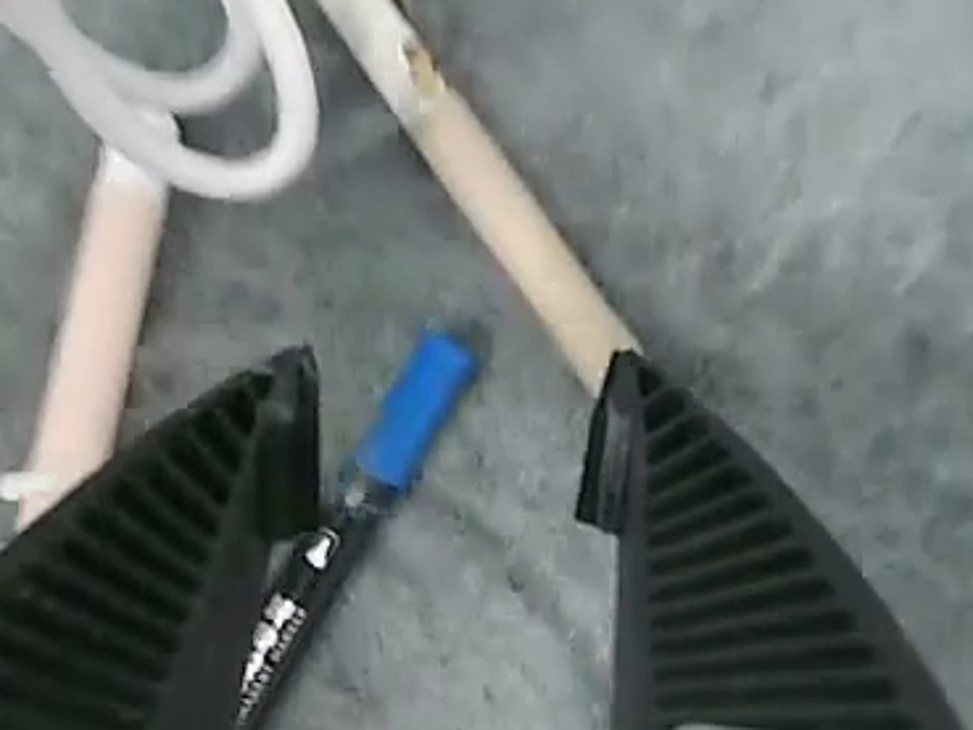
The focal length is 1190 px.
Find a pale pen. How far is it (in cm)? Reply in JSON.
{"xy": [93, 317], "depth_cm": 20.1}
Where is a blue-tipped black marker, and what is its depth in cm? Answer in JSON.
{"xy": [415, 404], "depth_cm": 19.8}
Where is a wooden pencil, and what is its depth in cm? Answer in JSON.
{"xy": [425, 93], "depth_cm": 20.2}
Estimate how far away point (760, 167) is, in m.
0.205
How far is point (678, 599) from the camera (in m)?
0.095
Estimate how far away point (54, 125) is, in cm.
21.7
